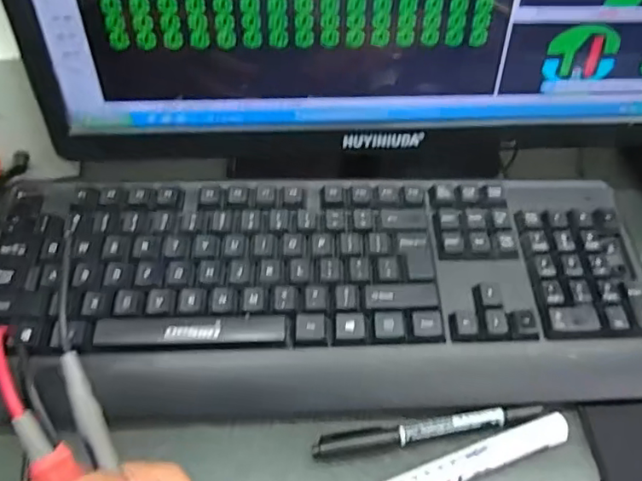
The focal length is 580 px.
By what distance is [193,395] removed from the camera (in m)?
0.35

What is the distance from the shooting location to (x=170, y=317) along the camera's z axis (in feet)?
1.19

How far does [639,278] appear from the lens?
1.277ft

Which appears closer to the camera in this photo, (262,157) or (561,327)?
(561,327)

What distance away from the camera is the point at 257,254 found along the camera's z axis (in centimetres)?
38.3

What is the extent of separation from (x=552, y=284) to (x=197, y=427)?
238 mm

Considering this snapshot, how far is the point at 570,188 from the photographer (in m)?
0.42

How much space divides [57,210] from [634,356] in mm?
384

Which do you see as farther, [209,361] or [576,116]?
[576,116]

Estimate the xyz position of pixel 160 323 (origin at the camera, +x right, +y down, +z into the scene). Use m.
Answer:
(-0.095, 0.049, 0.360)

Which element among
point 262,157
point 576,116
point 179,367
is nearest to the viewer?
point 179,367

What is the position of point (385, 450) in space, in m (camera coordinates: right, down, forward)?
(0.038, 0.121, 0.347)

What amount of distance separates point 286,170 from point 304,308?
16.5 centimetres

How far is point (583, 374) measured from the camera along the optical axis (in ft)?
1.16

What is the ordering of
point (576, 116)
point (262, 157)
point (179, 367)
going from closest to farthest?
point (179, 367) → point (576, 116) → point (262, 157)

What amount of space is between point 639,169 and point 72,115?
44.5 cm

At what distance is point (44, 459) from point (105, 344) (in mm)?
111

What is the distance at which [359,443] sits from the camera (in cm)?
34.2

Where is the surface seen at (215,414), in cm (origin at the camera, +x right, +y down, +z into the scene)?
(-6.0, 10.0, 35.1)

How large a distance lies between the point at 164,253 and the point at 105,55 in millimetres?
213

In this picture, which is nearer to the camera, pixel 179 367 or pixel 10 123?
pixel 179 367

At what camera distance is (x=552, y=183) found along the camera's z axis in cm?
42.5

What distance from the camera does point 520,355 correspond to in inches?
14.21
